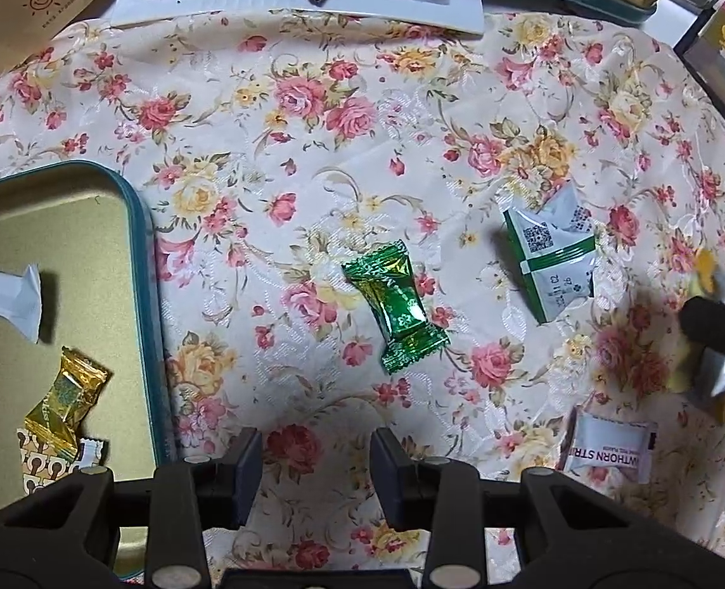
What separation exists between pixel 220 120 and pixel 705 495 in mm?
376

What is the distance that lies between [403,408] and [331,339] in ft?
0.157

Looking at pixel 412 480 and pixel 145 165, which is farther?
pixel 145 165

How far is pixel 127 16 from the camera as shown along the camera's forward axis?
22.1 centimetres

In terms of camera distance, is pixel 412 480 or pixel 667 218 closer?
pixel 412 480

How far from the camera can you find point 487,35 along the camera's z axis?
24.8 cm

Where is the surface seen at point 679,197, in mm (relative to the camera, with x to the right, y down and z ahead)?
(211, -68, 258)

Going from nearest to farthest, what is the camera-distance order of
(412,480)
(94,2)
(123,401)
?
1. (412,480)
2. (123,401)
3. (94,2)

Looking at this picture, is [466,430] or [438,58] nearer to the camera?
[466,430]

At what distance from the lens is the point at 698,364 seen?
0.161 metres

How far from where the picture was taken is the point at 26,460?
18.1 cm

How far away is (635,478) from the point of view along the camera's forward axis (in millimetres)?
224

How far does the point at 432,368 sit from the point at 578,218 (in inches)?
4.17

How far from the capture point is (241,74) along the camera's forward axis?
0.779 ft

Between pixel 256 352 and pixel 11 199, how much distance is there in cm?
16.2

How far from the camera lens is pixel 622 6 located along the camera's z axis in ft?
0.817

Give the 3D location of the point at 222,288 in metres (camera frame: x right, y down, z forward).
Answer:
(-0.067, -0.003, 0.220)

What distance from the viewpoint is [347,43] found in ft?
0.805

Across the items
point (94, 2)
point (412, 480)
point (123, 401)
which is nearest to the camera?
point (412, 480)

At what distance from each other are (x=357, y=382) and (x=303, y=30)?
0.188 meters

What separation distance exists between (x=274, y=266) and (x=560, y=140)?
7.06 inches

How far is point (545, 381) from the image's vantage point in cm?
22.9

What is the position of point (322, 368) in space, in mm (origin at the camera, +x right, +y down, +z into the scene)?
(-18, 35, 219)
